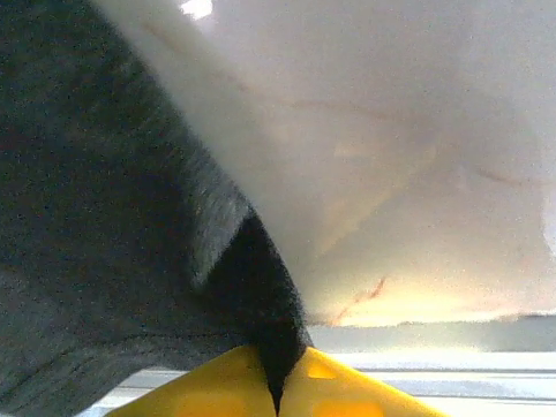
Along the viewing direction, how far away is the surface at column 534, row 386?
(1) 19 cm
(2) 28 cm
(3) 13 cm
3
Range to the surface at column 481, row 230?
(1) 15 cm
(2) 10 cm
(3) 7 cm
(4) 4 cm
3
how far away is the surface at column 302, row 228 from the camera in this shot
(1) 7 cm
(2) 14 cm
1
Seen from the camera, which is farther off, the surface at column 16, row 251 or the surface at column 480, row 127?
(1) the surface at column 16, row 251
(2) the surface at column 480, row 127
1
